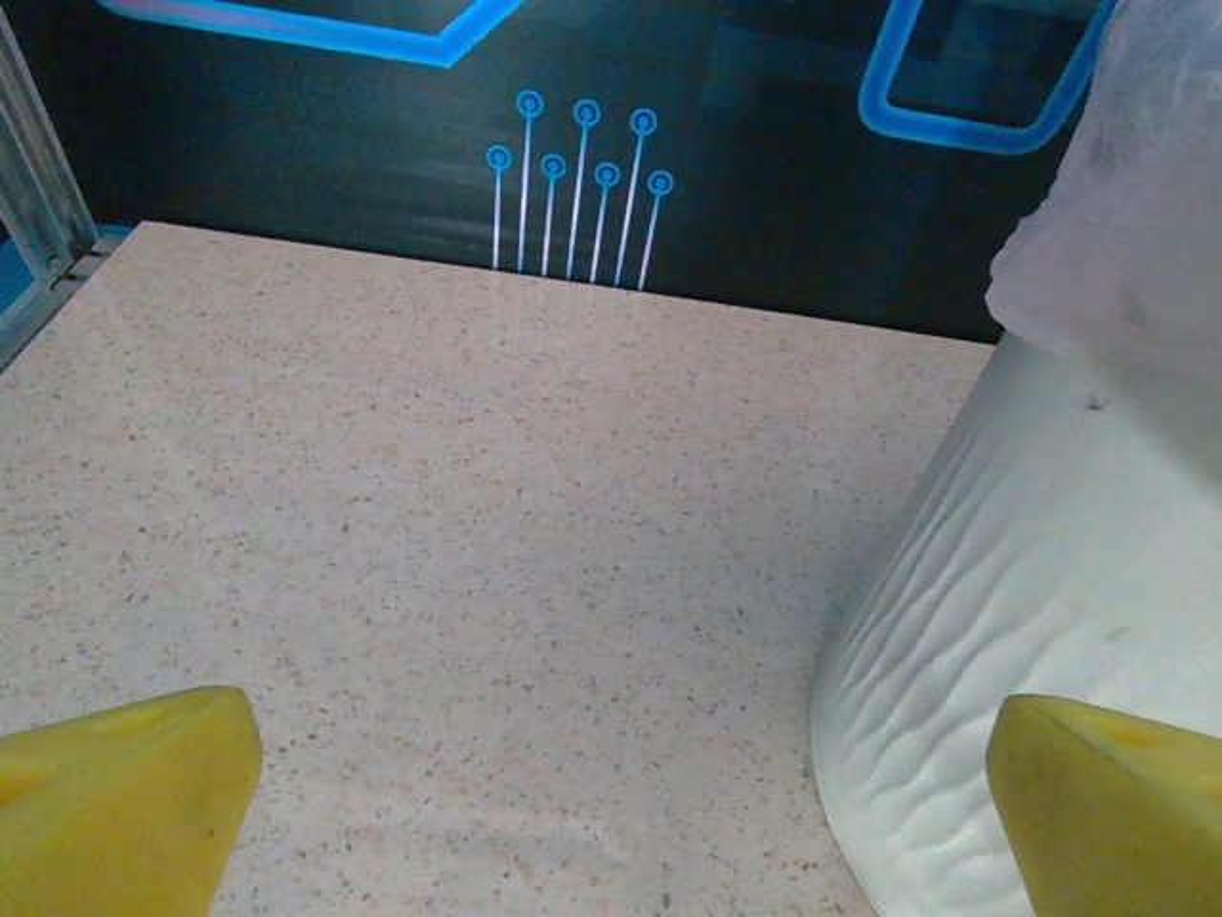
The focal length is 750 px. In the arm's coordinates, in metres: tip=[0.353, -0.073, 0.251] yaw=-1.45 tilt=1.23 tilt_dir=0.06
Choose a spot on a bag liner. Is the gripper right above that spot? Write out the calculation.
Bag liner: pixel (1146, 213)
Where the gripper would land: below the picture
Offset right in the picture ≈ 0.095 m
Offset up in the picture ≈ 0.092 m
Picture right, in the arm's axes = (cos(yaw), sin(yaw)) = (cos(-1.45), sin(-1.45)) = (0.121, -0.993)
Picture up, in the arm's axes = (-sin(yaw), cos(yaw)) = (0.993, 0.121)
Move = offset right × picture right + offset up × picture up = 0.095 × (0.121, -0.993) + 0.092 × (0.993, 0.121) = (0.103, -0.083) m
Goal = tip + move = (0.353, -0.073) + (0.103, -0.083) = (0.456, -0.156) m
Length of the move = √(0.103² + (-0.083)²) = 0.132 m
Lined up (within 0.02 m)? 0.132 ≥ 0.02, so no
